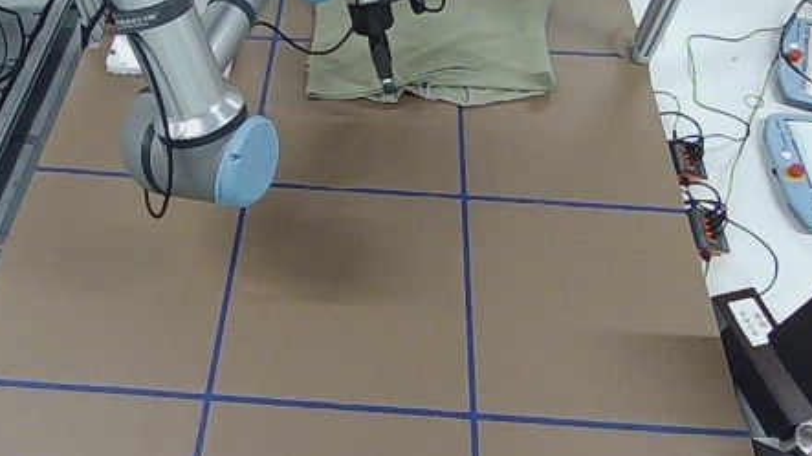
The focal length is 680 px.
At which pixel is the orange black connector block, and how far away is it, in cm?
(688, 152), 138.2 cm
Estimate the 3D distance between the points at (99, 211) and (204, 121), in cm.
51.5
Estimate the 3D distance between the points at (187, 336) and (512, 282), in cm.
54.0
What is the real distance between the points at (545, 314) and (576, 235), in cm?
17.3
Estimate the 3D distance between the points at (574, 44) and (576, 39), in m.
0.024
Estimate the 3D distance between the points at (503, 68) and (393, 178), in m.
0.372
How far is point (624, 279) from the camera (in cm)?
114.1
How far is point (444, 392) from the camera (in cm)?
102.8
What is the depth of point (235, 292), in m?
1.127
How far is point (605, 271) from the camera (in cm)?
115.0
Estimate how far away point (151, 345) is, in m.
1.068
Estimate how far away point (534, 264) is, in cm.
115.8
